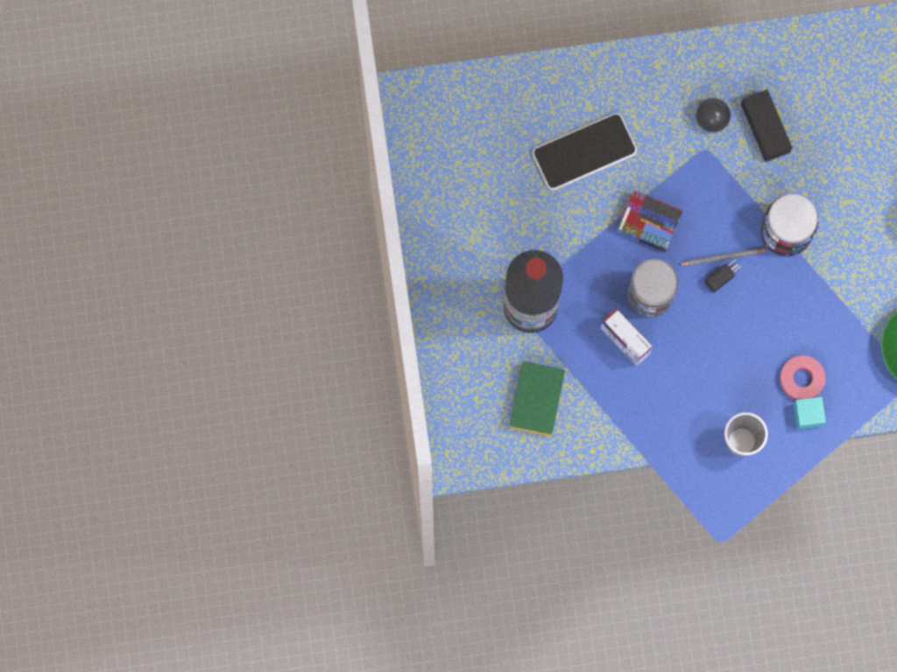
[request] What's the depth to the charger at pixel (x=721, y=276)?
[reply] about 17.1 feet
[request] What is the distance between the camera and the box at pixel (x=766, y=125)?
[reply] about 17.2 feet
[request] Say how far the box at pixel (x=766, y=125) is from the charger at pixel (x=721, y=276).
[reply] about 0.8 feet
[request] The surface at (x=283, y=223) closer than 14 feet to the lens? True or false?
[reply] false
[request] Measured from the camera, is the surface at (x=638, y=311) farther than the surface at (x=271, y=460)? True or false?
[reply] false
[request] distance from camera to the surface at (x=698, y=357)?
[reply] about 17.1 feet
[request] What distance is the surface at (x=791, y=250) from the camera at?
[reply] about 17.0 feet
